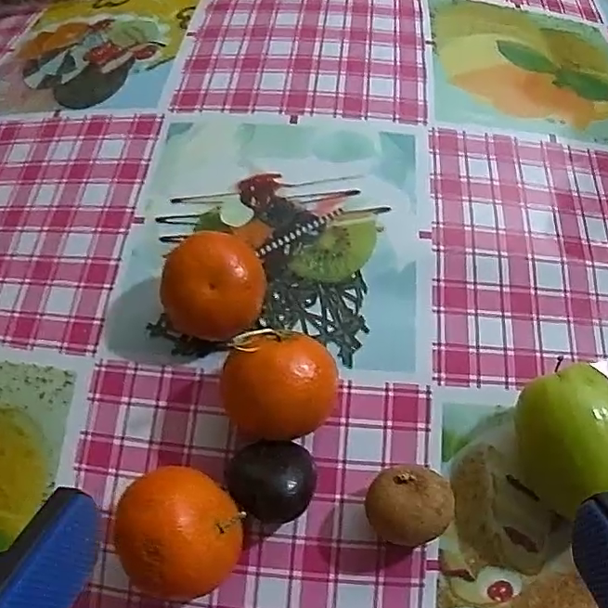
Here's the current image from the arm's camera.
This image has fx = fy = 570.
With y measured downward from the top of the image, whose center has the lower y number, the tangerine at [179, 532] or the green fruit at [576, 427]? the green fruit
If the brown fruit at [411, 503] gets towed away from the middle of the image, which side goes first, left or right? right
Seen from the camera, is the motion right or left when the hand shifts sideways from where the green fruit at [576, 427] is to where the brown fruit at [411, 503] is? left
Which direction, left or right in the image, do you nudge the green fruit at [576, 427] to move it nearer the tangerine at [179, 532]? left
